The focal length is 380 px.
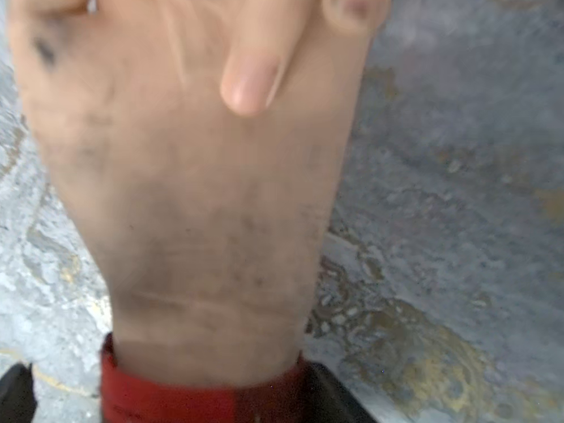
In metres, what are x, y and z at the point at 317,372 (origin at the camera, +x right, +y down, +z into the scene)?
(0.007, 0.034, 0.098)

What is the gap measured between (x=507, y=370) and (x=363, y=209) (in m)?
0.053

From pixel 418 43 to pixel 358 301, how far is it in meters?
0.070

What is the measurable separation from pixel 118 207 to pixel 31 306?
86 millimetres

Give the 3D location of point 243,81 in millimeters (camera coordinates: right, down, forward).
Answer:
(-7, -23, 72)

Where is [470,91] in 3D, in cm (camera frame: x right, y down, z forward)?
(4.7, -3.0, 11.7)

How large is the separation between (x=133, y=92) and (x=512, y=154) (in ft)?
0.328

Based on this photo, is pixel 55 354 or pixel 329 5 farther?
pixel 55 354

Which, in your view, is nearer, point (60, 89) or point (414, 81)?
point (60, 89)

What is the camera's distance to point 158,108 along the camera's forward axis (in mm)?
71

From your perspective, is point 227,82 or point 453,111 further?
point 453,111

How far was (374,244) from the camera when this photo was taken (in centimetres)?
12.3

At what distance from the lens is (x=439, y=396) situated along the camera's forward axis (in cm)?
13.0

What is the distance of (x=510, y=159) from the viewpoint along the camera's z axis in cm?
12.0

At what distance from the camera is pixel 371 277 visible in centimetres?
12.5

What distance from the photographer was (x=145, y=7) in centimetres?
6.7

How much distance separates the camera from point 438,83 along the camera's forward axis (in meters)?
0.116

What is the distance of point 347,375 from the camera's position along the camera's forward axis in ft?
0.426

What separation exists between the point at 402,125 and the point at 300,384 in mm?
70

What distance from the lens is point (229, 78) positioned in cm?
7.2

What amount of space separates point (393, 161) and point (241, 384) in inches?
2.76
